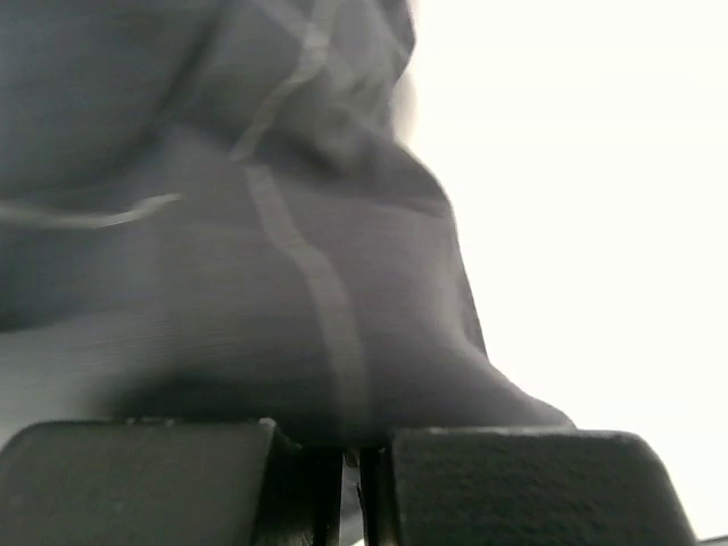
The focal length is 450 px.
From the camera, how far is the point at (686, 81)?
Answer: around 212mm
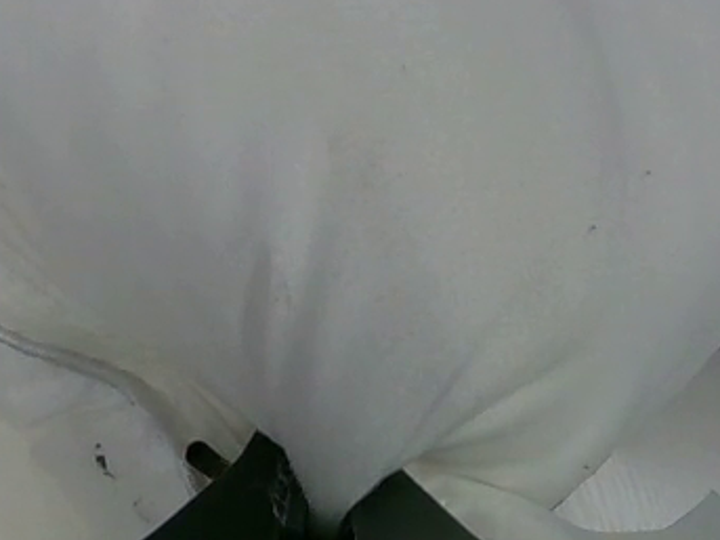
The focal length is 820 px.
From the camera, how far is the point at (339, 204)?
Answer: around 132mm
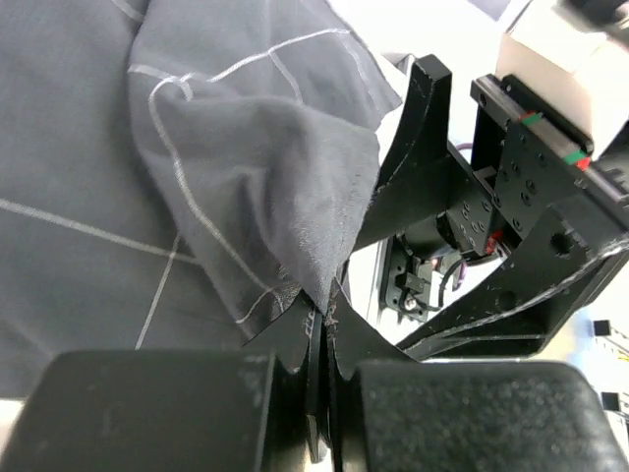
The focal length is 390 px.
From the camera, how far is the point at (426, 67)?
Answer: around 174mm
